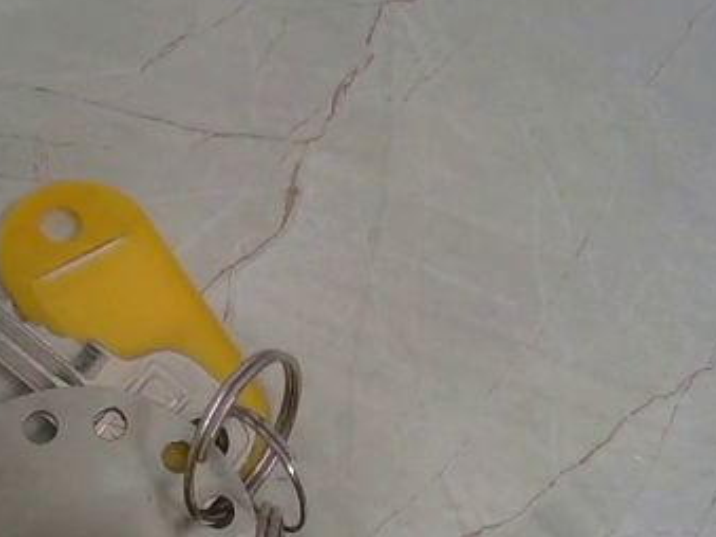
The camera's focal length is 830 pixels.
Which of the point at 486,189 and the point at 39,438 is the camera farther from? the point at 486,189
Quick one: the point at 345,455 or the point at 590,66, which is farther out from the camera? the point at 590,66
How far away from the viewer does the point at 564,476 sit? approximately 12.6 cm
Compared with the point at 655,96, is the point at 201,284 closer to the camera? yes
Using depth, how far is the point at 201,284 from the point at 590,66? approximately 9.1 cm
